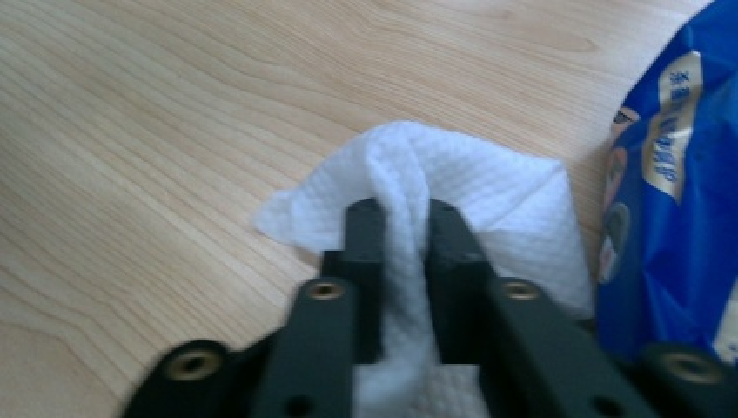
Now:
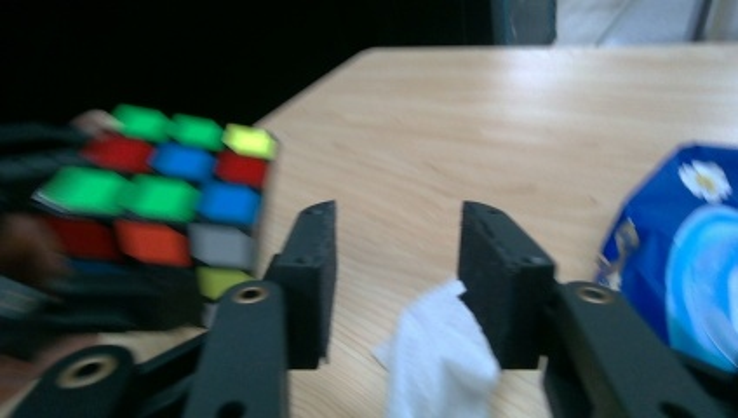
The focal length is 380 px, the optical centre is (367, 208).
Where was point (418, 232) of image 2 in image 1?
[331, 52]
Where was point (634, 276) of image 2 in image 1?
[721, 131]
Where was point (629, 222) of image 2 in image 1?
[691, 53]
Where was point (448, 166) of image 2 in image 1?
out of view
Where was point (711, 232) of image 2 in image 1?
out of view
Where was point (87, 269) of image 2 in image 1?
out of view
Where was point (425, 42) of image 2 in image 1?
out of view
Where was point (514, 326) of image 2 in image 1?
on the gripper
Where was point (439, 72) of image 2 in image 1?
out of view
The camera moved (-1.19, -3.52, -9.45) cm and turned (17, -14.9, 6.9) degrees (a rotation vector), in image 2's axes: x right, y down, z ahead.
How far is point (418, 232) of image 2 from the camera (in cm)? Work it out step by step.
In image 1: (331, 52)
Lens distortion: small
Without the rotation = (331, 52) rotated by (-17, 14.9, -6.9) degrees = (419, 172)
Parallax in y = 172 − 232 = -60 px
Pixels from centre = 172 − 208 = -36 px
Depth = (focal length × move down − pixels from centre × move ahead) / parallax = (380 × (-3.52) − (-36) × (-9.45)) / (-60) = (-1337.6 − 340.2) / (-60) = -1677.8 / (-60) = 28.0 cm
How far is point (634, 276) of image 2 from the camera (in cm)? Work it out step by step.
In image 1: (721, 131)
Lens distortion: small
Without the rotation = (721, 131) rotated by (-17, 14.9, -6.9) degrees = (937, 176)
Parallax in x = 937 − 634 = 303 px
Pixels from centre = 937 − 367 = 570 px
Depth = (focal length × move right − pixels from centre × move ahead) / parallax = (380 × (-1.19) − 570 × (-9.45)) / 303 = (-452.2 − (-5386.5)) / 303 = 4934.3 / 303 = 16.3 cm
